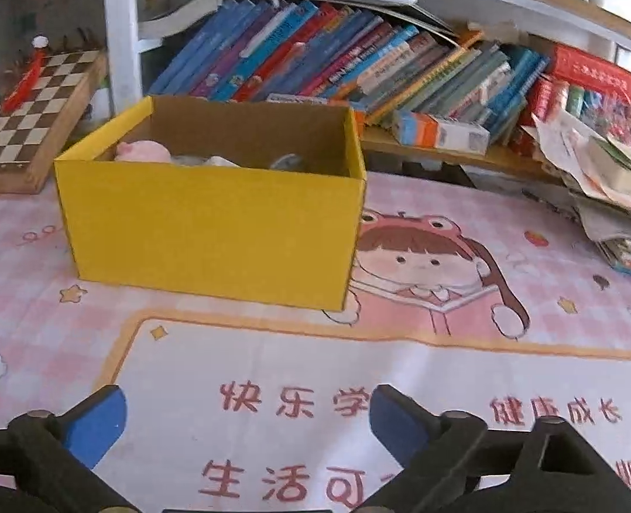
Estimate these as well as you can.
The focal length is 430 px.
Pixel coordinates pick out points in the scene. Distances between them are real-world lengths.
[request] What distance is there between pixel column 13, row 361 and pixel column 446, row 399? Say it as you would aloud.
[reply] thirty-three centimetres
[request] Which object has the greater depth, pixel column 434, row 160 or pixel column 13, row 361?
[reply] pixel column 434, row 160
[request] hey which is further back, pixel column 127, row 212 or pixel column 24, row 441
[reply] pixel column 127, row 212
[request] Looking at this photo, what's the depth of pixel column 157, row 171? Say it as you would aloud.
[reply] twenty-nine centimetres
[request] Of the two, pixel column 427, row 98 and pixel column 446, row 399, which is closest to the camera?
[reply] pixel column 446, row 399
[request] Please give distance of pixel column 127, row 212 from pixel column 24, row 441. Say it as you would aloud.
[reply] twenty-seven centimetres
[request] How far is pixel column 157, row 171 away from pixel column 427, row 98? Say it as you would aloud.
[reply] fifty centimetres
